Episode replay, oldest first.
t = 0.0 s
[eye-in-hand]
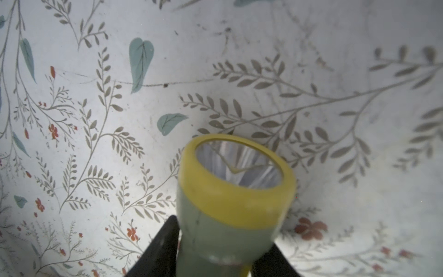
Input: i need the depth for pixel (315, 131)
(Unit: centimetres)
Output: 7.1
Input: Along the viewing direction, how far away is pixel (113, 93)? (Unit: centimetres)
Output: 10.5
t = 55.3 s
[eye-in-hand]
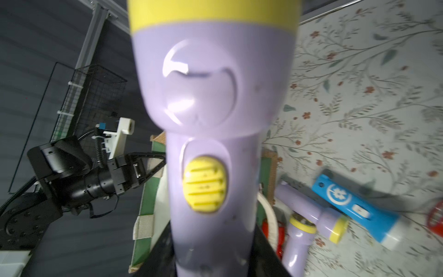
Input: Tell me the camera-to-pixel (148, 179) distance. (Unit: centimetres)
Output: 33.1
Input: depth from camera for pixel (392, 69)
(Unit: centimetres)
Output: 27.0
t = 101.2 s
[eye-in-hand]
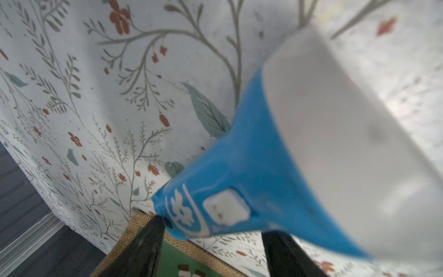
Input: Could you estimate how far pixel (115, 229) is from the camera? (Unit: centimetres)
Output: 26.7
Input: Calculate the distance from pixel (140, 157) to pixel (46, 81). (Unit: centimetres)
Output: 9.1
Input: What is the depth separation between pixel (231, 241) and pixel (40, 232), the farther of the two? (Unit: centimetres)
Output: 37.0
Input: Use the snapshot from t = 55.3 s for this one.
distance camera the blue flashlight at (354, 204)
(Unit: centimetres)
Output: 24.2
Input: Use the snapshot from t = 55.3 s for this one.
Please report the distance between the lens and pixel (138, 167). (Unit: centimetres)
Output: 30.8
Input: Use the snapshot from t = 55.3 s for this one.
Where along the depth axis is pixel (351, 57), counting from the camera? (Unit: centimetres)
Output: 31.4
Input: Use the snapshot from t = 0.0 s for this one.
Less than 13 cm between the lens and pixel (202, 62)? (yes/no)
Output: Yes.
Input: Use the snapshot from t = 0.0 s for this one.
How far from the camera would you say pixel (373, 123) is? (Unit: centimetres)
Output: 6.3
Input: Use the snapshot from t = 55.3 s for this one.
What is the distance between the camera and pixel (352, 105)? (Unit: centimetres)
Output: 29.7
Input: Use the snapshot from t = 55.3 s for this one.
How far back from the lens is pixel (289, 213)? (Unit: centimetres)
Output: 32.9
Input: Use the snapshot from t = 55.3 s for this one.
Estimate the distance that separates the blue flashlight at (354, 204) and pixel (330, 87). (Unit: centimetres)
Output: 21.5
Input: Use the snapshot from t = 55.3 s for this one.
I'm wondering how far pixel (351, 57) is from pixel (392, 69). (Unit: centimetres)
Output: 6.7
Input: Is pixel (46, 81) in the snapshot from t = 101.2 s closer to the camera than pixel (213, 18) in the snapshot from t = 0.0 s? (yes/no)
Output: No.
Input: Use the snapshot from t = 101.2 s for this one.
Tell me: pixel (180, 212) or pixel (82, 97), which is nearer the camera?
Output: pixel (180, 212)
